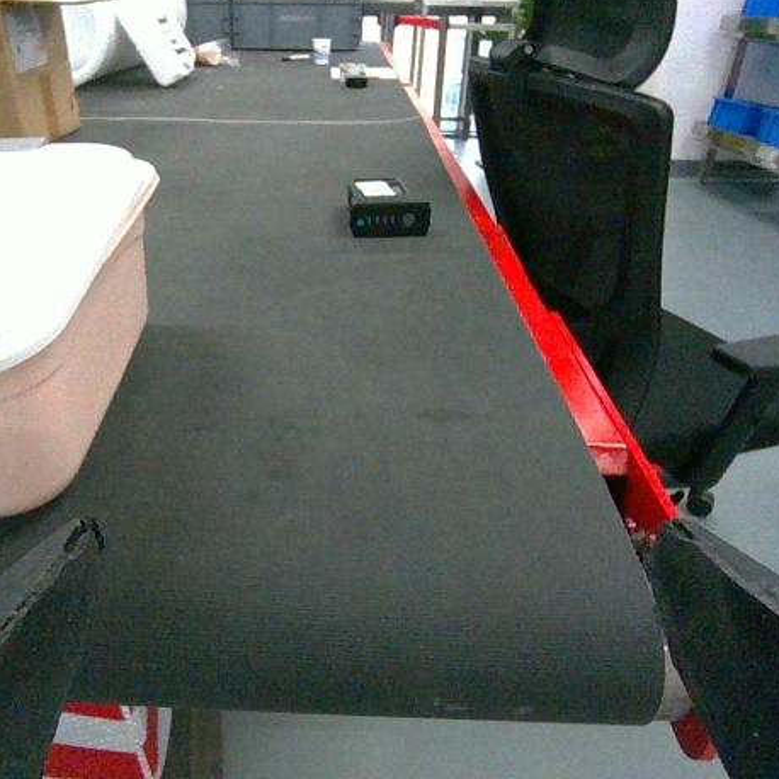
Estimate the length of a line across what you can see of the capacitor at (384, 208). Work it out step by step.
Actual size: about 10.0 cm
Edges: (349, 208), (429, 208)
Size in pixels = 429 - 349 = 80 px
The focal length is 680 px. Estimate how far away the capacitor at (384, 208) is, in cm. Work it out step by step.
Distance from the camera = focal length * actual size / size in pixels = 680 * 10.0 / 80 = 85.0 cm
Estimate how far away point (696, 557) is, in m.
0.088
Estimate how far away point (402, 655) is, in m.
0.357
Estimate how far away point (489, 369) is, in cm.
57.4
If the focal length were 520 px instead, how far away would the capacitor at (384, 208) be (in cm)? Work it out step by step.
Distance from the camera = focal length * actual size / size in pixels = 520 * 10.0 / 80 = 65.0 cm
